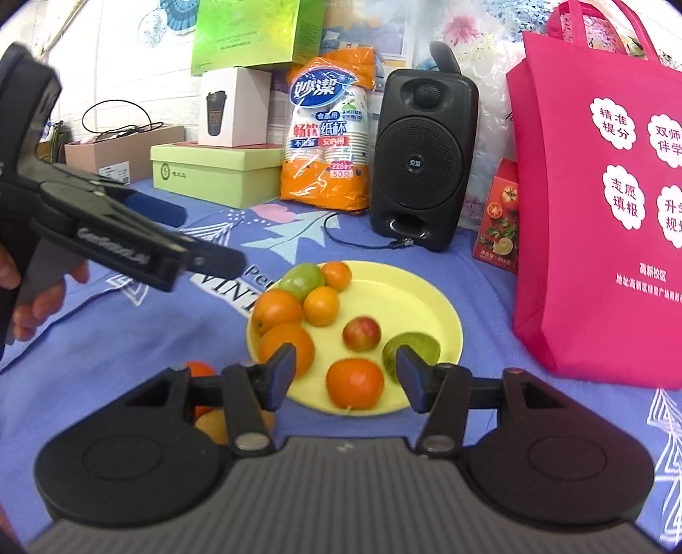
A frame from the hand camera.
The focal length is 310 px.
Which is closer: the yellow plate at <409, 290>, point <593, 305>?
Point <593, 305>

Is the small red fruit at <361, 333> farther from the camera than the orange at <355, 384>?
Yep

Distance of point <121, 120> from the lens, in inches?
31.3 in

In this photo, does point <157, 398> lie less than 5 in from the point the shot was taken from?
Yep

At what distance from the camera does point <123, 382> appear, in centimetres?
19.7 cm

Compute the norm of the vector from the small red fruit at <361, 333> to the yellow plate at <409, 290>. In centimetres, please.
9.6 cm

